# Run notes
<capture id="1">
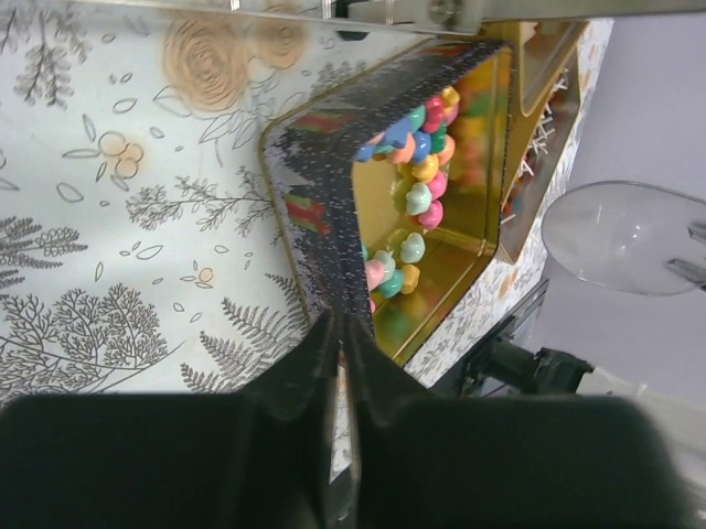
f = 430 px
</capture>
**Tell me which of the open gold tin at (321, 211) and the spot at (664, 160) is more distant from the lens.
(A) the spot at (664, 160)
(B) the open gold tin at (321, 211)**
(A)

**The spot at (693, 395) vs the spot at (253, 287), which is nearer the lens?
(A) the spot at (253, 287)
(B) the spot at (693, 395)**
(A)

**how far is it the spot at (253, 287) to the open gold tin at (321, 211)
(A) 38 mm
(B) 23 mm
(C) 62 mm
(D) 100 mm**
(C)

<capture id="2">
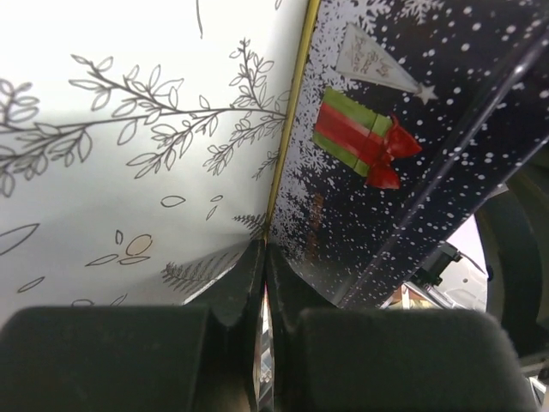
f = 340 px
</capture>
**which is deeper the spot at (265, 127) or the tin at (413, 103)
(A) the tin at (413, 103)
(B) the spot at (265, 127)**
(B)

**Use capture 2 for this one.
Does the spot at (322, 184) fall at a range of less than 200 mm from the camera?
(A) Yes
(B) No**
(A)

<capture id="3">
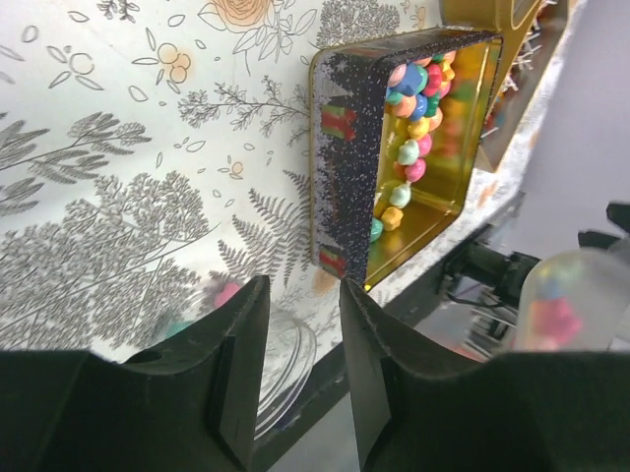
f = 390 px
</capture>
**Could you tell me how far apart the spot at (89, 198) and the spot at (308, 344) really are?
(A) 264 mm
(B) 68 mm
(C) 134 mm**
(A)

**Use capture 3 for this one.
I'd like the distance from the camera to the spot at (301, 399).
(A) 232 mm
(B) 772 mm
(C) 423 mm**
(C)

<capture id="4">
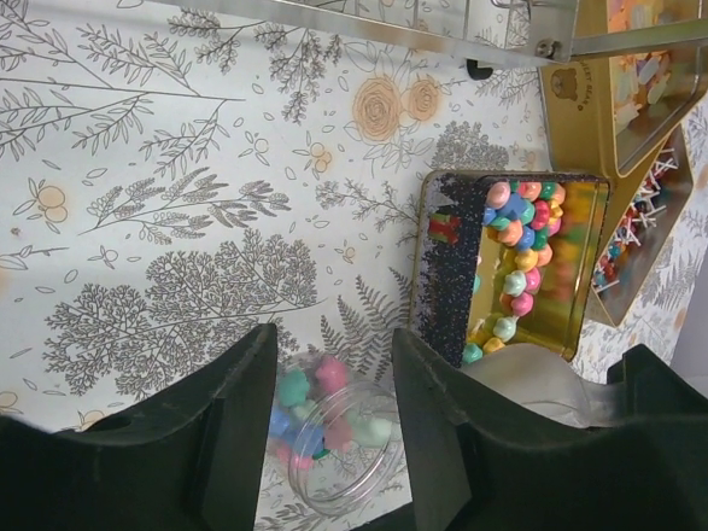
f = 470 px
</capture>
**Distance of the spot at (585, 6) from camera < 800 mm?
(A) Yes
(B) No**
(A)

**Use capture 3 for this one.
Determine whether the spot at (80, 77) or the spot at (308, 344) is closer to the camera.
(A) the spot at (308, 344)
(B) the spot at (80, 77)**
(B)

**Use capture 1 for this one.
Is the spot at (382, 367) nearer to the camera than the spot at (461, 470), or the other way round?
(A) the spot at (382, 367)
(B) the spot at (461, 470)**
(B)

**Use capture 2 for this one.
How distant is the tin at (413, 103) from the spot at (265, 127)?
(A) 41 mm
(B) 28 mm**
(A)

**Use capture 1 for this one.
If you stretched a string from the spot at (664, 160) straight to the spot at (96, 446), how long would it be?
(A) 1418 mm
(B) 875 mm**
(B)

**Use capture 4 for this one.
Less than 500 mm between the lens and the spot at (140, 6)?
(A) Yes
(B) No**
(A)

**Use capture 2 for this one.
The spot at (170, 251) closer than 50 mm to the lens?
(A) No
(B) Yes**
(A)

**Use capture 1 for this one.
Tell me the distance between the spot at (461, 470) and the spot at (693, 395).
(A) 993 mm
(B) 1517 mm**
(A)

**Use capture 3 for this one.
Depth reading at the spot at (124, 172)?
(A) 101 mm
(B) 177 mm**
(B)

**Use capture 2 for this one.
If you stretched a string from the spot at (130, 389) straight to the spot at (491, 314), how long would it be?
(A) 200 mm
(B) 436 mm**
(A)

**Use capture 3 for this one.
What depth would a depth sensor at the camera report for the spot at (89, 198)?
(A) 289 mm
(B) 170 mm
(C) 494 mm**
(B)

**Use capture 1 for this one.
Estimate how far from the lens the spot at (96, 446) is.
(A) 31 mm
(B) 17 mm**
(A)

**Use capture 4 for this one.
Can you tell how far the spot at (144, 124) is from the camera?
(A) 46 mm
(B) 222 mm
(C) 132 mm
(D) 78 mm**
(B)

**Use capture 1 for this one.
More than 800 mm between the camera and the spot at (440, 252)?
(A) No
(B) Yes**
(A)

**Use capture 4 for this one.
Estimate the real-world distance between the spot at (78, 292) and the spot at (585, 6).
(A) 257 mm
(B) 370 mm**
(B)

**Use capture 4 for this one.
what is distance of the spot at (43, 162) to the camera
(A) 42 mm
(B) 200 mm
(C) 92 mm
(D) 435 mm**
(B)

